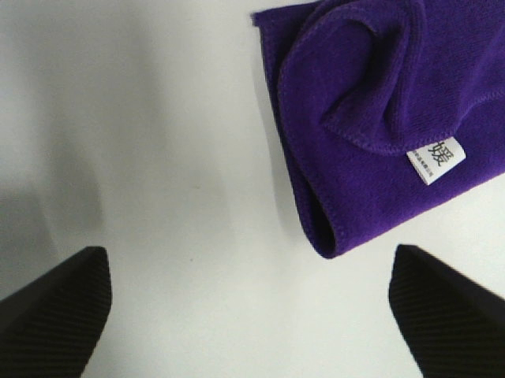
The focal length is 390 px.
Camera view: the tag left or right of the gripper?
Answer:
Right.
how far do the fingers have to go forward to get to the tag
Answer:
Approx. 10.7 cm.
